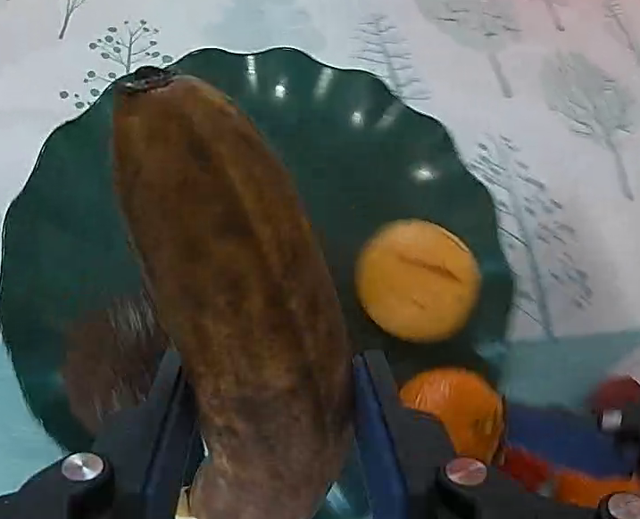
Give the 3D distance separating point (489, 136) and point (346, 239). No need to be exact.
13 cm
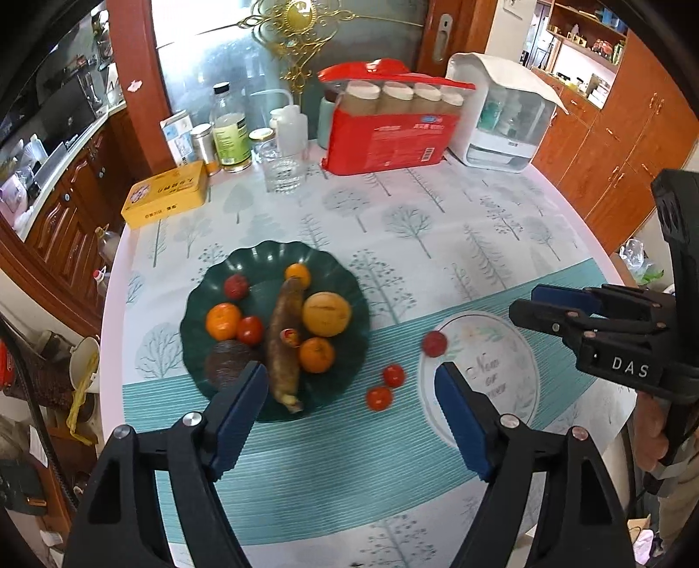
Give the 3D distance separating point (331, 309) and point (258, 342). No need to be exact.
10 cm
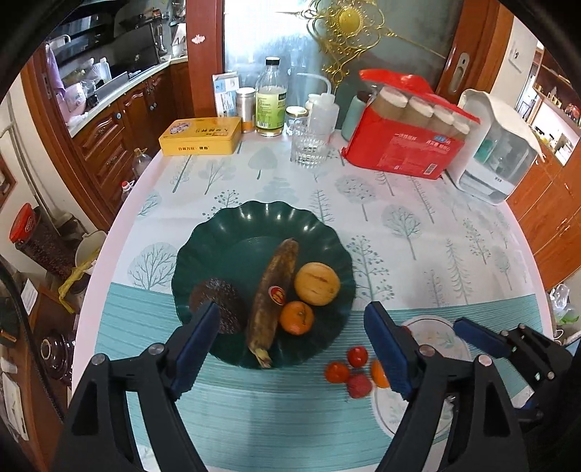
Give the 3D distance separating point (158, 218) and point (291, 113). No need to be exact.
38 cm
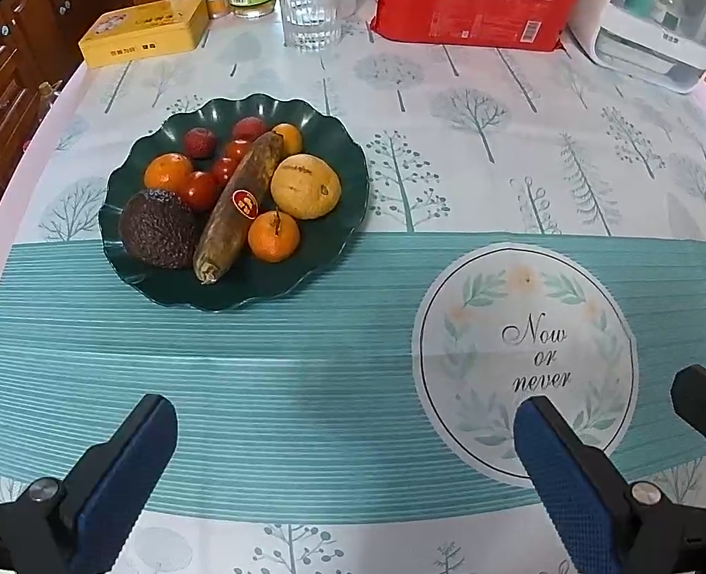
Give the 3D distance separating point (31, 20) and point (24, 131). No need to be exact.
45 cm
